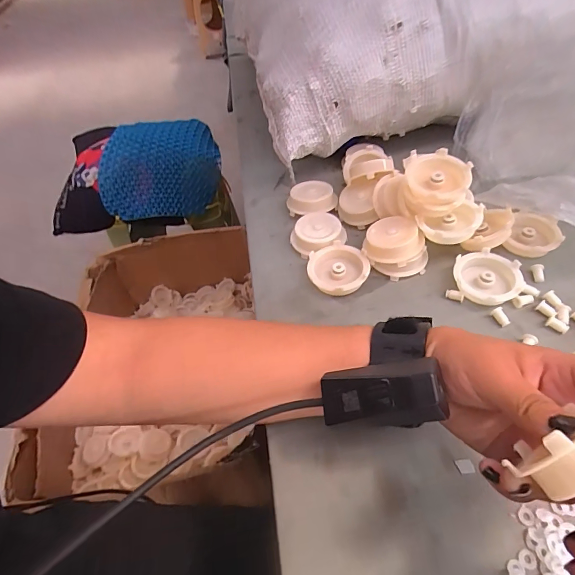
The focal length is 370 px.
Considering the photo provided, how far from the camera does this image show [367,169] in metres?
0.394

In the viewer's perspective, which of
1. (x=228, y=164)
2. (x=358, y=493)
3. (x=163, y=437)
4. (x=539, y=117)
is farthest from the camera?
(x=228, y=164)

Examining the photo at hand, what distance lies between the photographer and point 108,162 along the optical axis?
98.2cm

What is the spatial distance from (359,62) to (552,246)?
0.275m

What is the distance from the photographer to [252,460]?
1.865 feet

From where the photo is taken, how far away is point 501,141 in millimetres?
389

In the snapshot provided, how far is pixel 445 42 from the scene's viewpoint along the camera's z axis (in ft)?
1.263

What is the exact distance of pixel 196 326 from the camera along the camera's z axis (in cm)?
28.9

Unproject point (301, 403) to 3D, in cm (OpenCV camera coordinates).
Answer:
(1.0, 7.2, 23.6)

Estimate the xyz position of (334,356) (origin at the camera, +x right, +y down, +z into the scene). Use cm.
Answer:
(3.3, 4.6, 25.4)

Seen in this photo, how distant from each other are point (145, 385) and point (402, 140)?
460mm

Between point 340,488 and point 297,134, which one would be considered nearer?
point 340,488

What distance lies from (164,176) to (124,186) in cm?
9.9

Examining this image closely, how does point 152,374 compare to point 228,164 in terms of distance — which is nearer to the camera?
point 152,374

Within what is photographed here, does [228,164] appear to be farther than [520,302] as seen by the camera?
Yes

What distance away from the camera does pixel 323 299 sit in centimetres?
35.3

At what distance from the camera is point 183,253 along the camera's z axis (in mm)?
963

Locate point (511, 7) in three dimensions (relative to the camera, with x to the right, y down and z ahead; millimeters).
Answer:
(234, -292, 362)

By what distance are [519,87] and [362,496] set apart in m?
0.399

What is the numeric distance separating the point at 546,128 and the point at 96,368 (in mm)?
452

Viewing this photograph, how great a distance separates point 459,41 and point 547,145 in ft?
0.486

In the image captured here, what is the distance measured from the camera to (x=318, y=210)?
417 millimetres

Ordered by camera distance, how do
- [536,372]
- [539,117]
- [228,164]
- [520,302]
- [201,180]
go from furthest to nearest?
[228,164] → [201,180] → [539,117] → [520,302] → [536,372]
